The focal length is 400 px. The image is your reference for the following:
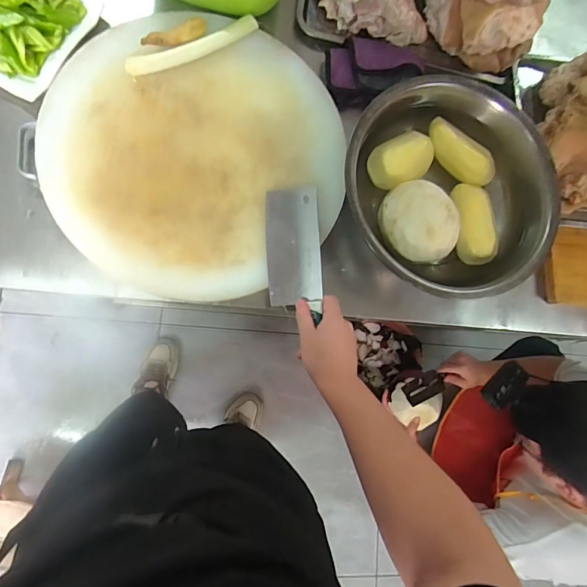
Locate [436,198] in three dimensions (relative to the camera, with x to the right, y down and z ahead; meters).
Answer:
(0.215, -0.143, 0.607)

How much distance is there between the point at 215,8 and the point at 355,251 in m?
0.473

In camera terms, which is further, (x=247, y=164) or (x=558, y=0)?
(x=558, y=0)

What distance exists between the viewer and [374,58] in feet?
2.311

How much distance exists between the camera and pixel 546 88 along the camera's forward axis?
2.491 feet

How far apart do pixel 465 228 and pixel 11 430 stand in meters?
1.434

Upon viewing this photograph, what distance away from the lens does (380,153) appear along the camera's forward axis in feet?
2.150

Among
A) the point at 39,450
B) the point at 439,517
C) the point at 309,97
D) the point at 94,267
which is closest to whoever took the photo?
the point at 439,517

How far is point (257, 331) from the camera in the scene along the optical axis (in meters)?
1.437

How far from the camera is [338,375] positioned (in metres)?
0.513

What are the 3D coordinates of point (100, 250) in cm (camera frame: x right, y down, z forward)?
(-28.1, -6.3, 59.1)

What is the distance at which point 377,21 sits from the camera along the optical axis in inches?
28.04

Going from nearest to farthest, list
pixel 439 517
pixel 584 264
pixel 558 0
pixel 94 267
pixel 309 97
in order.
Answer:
1. pixel 439 517
2. pixel 94 267
3. pixel 309 97
4. pixel 584 264
5. pixel 558 0

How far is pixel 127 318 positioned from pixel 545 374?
1.267 metres

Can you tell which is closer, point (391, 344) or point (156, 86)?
point (156, 86)

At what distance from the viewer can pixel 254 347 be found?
1.437m

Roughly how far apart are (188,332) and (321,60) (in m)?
0.942

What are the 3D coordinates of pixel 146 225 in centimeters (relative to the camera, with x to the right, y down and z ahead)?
(-21.8, -10.1, 59.9)

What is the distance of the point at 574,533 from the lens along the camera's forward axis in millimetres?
771

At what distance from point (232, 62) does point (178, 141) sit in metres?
0.159

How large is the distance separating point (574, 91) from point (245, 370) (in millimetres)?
1153

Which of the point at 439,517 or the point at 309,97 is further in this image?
the point at 309,97

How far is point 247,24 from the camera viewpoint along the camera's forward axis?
0.662 meters
